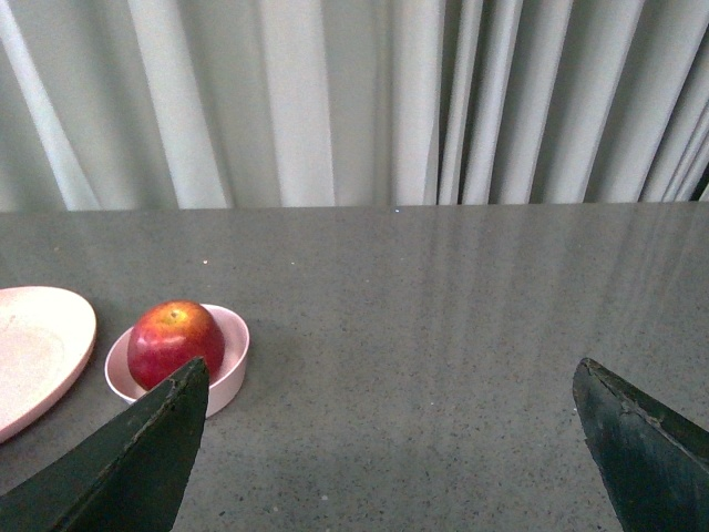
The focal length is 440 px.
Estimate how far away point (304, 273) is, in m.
0.571
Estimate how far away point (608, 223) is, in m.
0.694
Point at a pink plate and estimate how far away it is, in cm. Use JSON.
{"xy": [48, 321], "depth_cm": 47.7}
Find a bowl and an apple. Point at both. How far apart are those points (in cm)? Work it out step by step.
Bowl: pixel (227, 381), depth ≈ 36.9 cm
Apple: pixel (178, 331), depth ≈ 35.6 cm
Offset in the image plane ≈ 5.6 cm
Depth offset = 36.9 − 35.6 = 1.3 cm
Total distance = √(offset in the image plane² + depth offset²) = √(5.6² + 1.3²) = 5.7 cm
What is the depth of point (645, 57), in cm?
60.4
